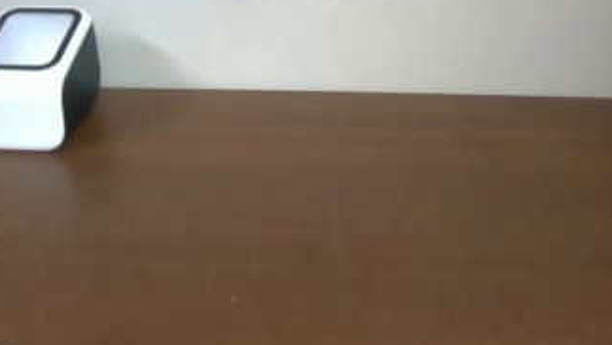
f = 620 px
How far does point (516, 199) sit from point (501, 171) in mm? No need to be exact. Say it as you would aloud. forty-two millimetres
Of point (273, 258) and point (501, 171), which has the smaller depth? point (273, 258)
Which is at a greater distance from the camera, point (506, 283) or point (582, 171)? point (582, 171)
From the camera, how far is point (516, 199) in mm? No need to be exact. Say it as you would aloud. four hundred fifty-five millimetres
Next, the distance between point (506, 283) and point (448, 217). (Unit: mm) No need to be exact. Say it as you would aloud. seventy-five millimetres
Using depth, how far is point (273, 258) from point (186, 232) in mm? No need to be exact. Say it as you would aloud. sixty-seven millimetres
